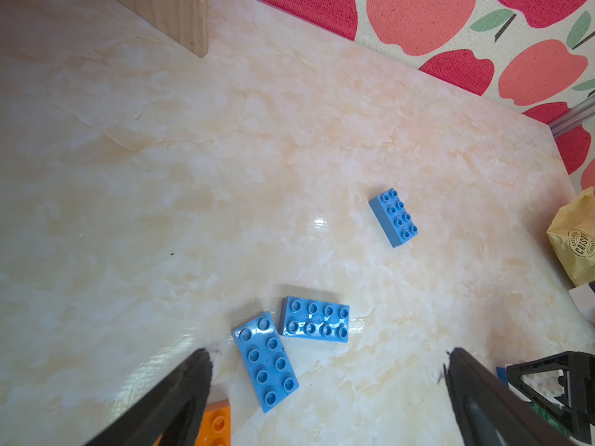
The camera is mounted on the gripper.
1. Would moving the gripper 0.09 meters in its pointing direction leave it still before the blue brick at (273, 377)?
no
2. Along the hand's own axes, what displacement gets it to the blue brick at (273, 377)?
left: 0.05 meters, down: 0.11 meters, forward: 0.06 meters
